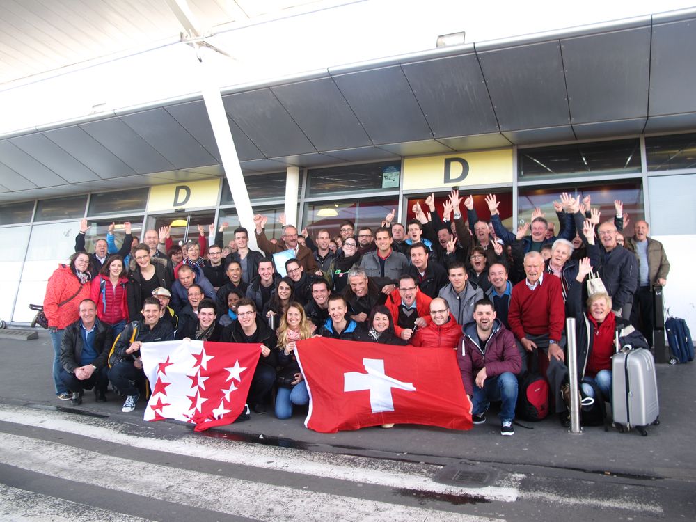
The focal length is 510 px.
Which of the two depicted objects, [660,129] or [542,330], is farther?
[660,129]

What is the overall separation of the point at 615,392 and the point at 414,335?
2028 millimetres

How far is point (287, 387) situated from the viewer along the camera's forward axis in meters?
5.76

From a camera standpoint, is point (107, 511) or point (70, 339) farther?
point (70, 339)

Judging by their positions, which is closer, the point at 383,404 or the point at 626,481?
the point at 626,481

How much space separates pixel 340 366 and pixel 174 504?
2319 millimetres

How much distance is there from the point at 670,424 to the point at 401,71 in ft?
20.4

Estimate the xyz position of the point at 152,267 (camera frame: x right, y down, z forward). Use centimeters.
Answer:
(-283, 10, 736)

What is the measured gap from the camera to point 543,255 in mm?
6203

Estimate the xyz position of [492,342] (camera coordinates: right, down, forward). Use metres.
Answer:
(1.44, 0.81, 5.07)

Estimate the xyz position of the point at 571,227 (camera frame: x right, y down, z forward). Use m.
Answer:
(2.90, -0.44, 6.62)

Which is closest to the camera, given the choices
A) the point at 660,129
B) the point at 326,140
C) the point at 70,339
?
the point at 70,339

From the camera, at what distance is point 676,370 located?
21.9 feet

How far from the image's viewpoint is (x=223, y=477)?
12.9ft

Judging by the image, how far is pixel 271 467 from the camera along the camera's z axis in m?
4.14

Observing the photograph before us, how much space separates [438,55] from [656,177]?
4224 mm

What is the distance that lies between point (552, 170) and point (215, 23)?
22.4 ft

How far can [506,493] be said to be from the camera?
11.3 feet

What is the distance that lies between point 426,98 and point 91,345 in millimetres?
6394

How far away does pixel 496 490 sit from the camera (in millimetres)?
3518

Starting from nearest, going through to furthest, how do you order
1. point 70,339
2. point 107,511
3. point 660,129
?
point 107,511, point 70,339, point 660,129

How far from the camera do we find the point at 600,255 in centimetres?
607

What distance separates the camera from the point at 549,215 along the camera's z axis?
30.6 feet
